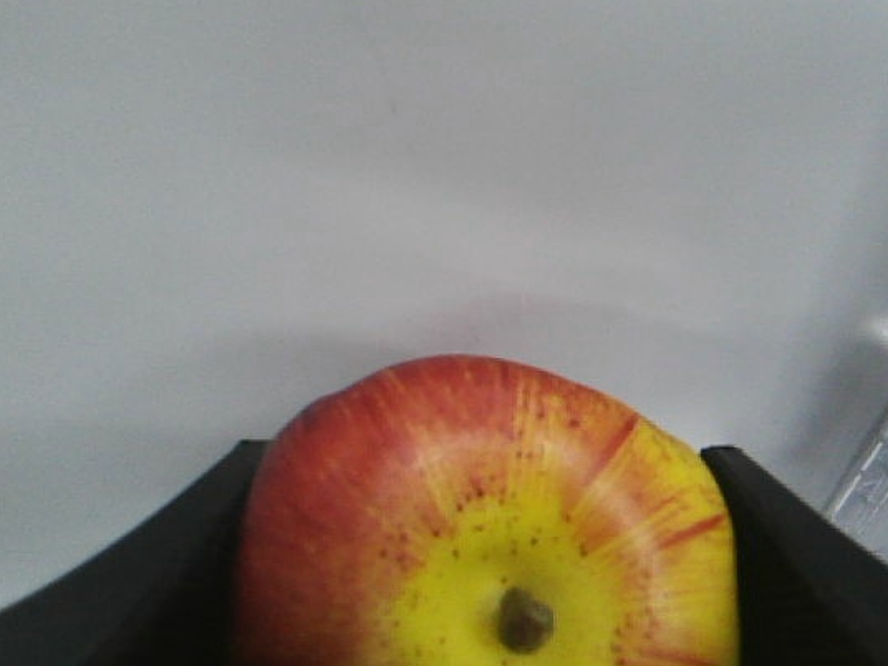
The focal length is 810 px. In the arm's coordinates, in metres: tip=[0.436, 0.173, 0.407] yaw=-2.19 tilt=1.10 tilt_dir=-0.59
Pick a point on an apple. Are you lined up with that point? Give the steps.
Apple: pixel (496, 557)
Going straight down, the gripper lands at: (495, 505)
Error right in the image ≈ 0.001 m
Error up in the image ≈ -0.017 m
Image right, in the arm's axes = (cos(yaw), sin(yaw)) = (cos(-2.19), sin(-2.19)) = (-0.580, -0.814)
Image up, in the arm's axes = (-sin(yaw), cos(yaw)) = (0.814, -0.580)
Move = error right × image right + error up × image up = 0.001 × (-0.580, -0.814) + (-0.017) × (0.814, -0.580) = (-0.014, 0.009) m
Goal = tip + move = (0.436, 0.173) + (-0.014, 0.009) = (0.422, 0.182) m
Distance to move = √((-0.014)² + 0.009²) = 0.017 m
Lined up (within 0.02 m)? 0.017 < 0.02, so yes
